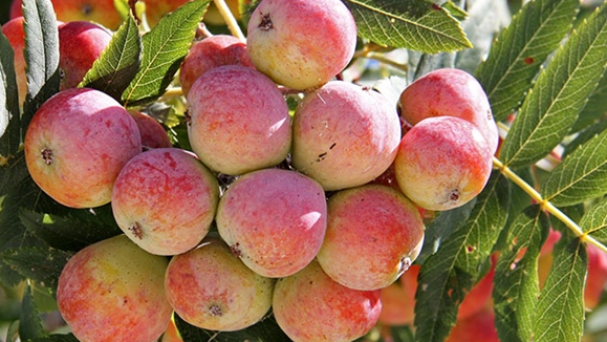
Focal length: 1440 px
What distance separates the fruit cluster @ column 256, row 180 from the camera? 31.0 cm
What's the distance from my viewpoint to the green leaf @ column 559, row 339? 33.3 cm
